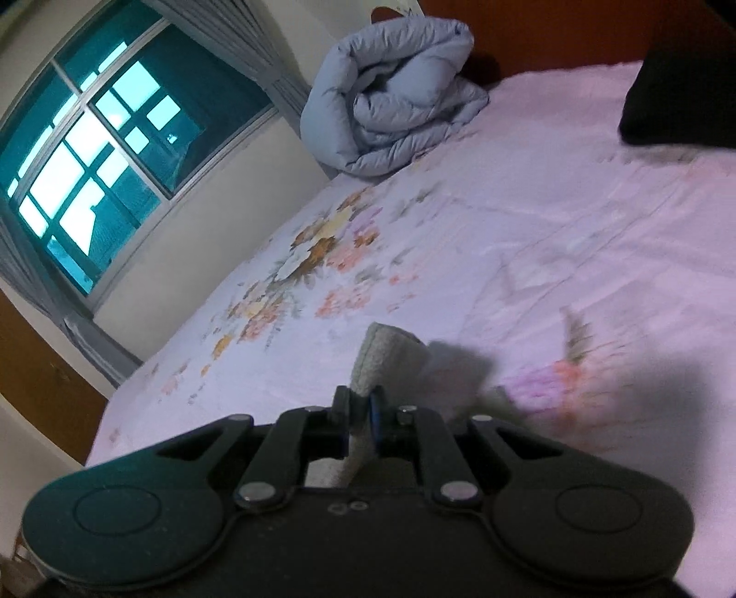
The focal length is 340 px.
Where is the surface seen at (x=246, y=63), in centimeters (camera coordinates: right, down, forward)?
(-56.1, -121.2, 126.6)

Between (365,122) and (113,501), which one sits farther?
(365,122)

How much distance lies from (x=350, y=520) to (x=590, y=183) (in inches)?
15.93

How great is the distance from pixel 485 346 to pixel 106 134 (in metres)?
2.097

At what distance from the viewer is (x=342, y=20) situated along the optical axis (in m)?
1.162

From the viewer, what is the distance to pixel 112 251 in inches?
61.22

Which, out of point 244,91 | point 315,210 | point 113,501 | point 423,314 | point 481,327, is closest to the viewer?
point 113,501

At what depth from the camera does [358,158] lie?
727 millimetres

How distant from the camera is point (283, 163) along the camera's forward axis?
5.242 ft

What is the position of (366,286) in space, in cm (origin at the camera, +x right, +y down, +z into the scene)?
(0.6, -3.7, 46.3)

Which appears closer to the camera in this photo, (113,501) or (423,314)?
(113,501)

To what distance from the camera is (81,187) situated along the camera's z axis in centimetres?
136.5

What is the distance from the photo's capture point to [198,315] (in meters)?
1.118

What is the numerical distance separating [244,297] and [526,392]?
0.756m

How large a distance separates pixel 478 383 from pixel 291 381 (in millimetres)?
243

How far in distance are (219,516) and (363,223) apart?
63.3 cm

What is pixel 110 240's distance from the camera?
60.34 inches

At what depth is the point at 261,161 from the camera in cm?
156.6

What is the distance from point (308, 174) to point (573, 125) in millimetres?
1447

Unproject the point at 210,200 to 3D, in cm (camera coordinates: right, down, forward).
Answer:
(-77.3, -57.9, 156.2)

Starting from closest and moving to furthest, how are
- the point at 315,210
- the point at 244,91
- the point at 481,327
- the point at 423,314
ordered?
the point at 481,327 < the point at 423,314 < the point at 315,210 < the point at 244,91

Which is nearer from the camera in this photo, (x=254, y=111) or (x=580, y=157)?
(x=580, y=157)

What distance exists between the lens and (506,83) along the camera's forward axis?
2.288 feet
